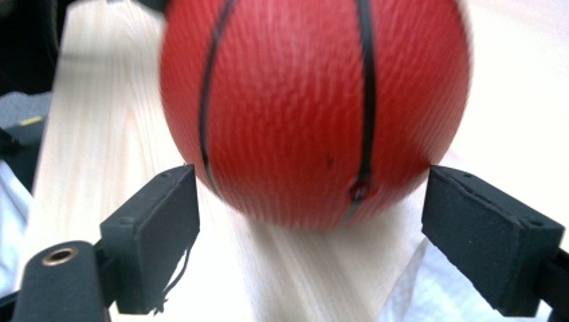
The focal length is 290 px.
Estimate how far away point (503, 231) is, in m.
0.064
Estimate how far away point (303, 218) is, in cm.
10.8
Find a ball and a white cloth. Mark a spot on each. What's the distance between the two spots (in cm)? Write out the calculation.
Ball: pixel (314, 86), depth ~ 8.0 cm
White cloth: pixel (16, 199), depth ~ 24.8 cm
Offset in the image plane ~ 24.3 cm
Depth offset = 24.8 - 8.0 = 16.8 cm
Straight-line distance = sqrt(offset in the image plane**2 + depth offset**2) = sqrt(24.3**2 + 16.8**2) = 29.5 cm
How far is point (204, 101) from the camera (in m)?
0.091
